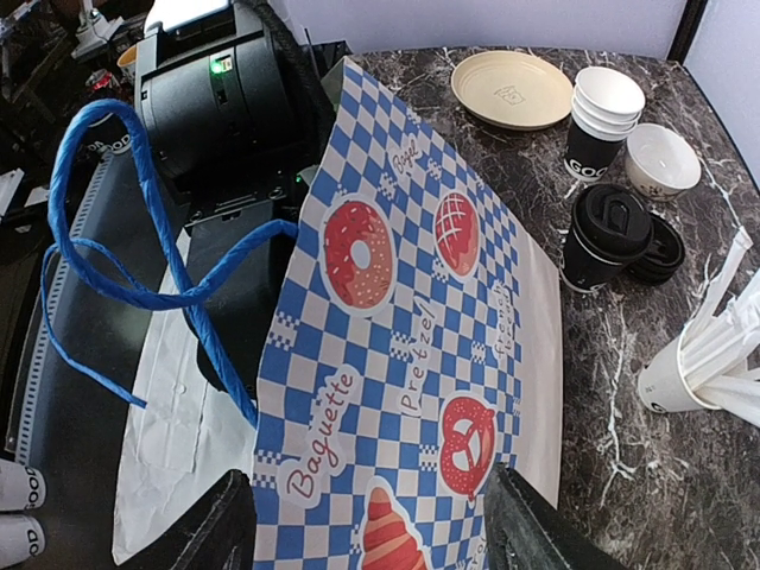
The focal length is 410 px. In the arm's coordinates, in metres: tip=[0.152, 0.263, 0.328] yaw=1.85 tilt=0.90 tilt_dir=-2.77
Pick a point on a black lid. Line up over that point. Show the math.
Black lid: pixel (613, 222)
Spot straight below the gripper: (410, 473)
Offset right in the picture ≈ 0.208 m
Offset up in the picture ≈ 0.204 m
Picture right, in the arm's axes = (cos(yaw), sin(yaw)) = (cos(1.85), sin(1.85)) = (-0.276, 0.961)
Picture up, in the arm's axes = (-sin(yaw), cos(yaw)) = (-0.961, -0.276)
Move = offset right × picture right + offset up × picture up = 0.208 × (-0.276, 0.961) + 0.204 × (-0.961, -0.276) = (-0.253, 0.144) m
Target = tip + move = (0.152, 0.263) + (-0.253, 0.144) = (-0.101, 0.407) m
Distance to move = √((-0.253)² + 0.144²) = 0.291 m
Lined up already (within 0.02 m)? 0.291 ≥ 0.02, so no
